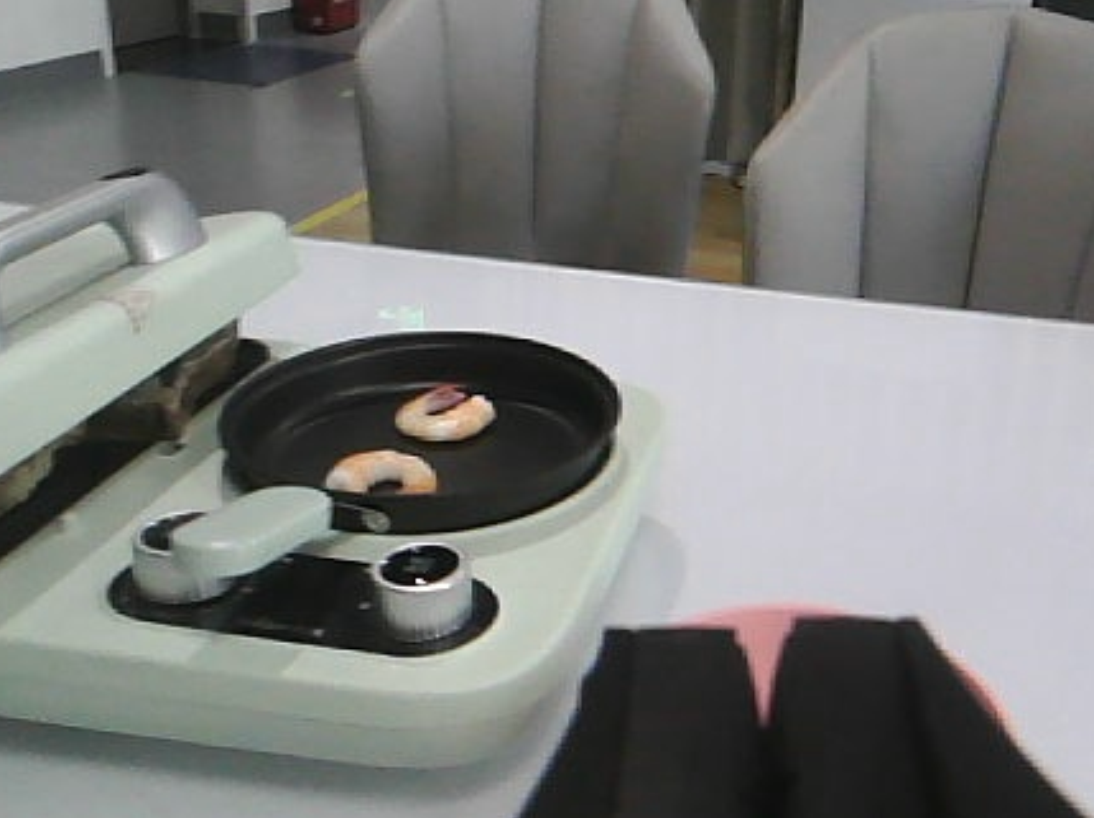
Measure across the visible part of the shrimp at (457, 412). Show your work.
True size ≈ 4.3 cm
Opposite edges: (399, 412), (495, 412)
Apparent size = 495 - 399 = 96 px
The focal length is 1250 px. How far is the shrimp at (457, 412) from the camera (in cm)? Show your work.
Depth = focal length × true size / apparent size = 1250 × 4.3 / 96 = 56.0 cm
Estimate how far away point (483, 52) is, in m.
1.785
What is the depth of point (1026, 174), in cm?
132.9
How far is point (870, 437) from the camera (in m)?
0.715
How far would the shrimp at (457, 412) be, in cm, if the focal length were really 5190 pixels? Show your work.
Depth = focal length × true size / apparent size = 5190 × 4.3 / 96 = 232.5 cm
